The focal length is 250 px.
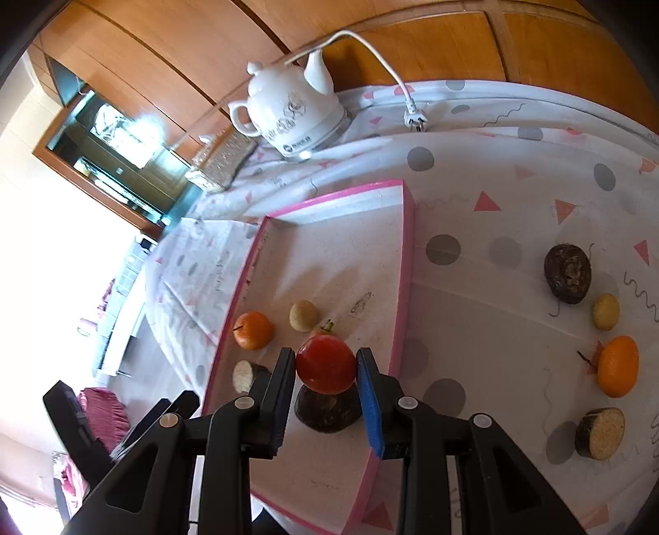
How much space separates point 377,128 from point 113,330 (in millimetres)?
2664

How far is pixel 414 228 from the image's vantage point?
21.3 cm

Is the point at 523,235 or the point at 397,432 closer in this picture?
the point at 397,432

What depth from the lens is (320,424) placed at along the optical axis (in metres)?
0.16

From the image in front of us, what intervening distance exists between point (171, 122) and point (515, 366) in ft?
4.23

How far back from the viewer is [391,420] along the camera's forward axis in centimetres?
7.2

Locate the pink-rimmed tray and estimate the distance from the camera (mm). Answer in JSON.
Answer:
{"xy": [408, 264], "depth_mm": 191}

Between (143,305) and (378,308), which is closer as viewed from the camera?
(378,308)

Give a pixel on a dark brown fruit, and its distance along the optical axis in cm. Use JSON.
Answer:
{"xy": [327, 409], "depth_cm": 16.0}

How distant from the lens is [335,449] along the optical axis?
0.17 meters

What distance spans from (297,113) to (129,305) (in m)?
2.39

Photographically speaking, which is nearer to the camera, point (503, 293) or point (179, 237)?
point (503, 293)

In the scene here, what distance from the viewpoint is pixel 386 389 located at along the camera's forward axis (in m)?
0.09

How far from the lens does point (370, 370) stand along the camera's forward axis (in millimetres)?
99

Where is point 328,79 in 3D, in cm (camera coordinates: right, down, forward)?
(0.7, -32.5, 29.6)

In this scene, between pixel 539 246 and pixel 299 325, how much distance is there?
219mm

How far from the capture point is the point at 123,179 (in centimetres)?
275.2

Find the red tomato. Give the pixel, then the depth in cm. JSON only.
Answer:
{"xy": [325, 363], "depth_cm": 11.2}

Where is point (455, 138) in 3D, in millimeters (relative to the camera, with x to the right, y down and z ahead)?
(138, -157, 206)

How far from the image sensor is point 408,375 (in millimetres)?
168
